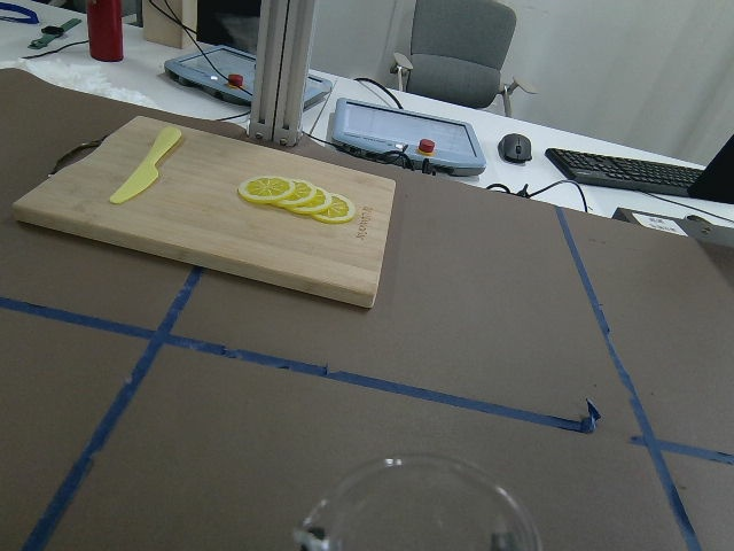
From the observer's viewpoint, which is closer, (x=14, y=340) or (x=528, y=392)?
(x=14, y=340)

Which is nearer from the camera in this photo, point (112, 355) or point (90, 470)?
point (90, 470)

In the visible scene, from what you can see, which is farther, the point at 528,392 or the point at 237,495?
the point at 528,392

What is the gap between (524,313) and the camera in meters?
0.528

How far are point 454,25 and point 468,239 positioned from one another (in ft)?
6.105

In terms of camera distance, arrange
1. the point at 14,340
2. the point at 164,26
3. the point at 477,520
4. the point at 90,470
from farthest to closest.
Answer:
the point at 164,26
the point at 14,340
the point at 477,520
the point at 90,470

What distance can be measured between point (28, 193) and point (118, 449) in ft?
0.939

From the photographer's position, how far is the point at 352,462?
35.4cm

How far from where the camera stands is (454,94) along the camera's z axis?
2256mm

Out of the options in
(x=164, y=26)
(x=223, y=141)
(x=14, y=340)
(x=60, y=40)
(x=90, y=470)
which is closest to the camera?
(x=90, y=470)

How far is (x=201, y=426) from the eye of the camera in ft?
1.151

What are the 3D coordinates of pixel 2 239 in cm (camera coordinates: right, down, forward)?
(-31.3, -2.9, 45.2)

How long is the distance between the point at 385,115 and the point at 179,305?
786 mm

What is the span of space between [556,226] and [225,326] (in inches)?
18.25

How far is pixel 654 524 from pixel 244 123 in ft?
2.897

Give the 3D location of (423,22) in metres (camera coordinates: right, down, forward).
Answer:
(0.226, -1.024, 2.161)

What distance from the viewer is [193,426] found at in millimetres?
350

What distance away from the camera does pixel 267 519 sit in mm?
311

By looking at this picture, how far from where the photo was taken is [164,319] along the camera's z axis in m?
0.419

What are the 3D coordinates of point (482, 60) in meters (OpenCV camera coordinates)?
(0.490, -0.917, 2.280)

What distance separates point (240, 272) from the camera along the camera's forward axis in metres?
0.475

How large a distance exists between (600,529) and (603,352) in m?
0.192

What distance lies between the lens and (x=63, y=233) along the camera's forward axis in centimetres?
47.5
